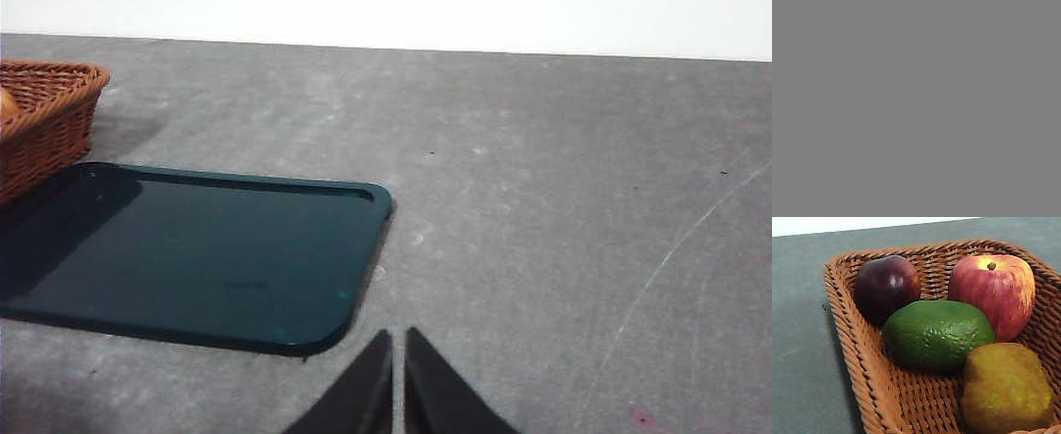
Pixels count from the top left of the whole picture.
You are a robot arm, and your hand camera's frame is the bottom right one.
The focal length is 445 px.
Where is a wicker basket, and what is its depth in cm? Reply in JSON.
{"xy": [880, 405], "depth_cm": 23.2}
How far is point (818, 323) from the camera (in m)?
0.450
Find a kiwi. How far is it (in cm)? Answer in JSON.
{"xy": [1007, 388], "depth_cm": 26.0}
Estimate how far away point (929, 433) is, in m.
0.295
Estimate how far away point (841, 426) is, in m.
0.317
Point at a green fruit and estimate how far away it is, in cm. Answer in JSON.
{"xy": [938, 334], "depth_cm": 31.7}
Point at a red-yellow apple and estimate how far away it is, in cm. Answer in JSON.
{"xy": [994, 293], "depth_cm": 34.6}
